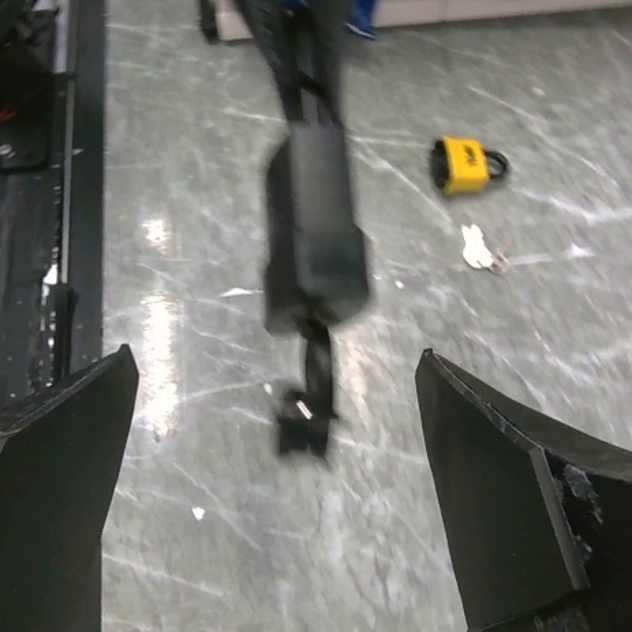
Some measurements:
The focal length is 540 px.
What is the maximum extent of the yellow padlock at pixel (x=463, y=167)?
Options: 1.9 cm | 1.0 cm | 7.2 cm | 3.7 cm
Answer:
7.2 cm
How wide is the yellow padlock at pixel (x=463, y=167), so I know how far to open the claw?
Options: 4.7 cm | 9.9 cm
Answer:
4.7 cm
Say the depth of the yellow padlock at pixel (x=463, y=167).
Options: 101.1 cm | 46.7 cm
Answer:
46.7 cm
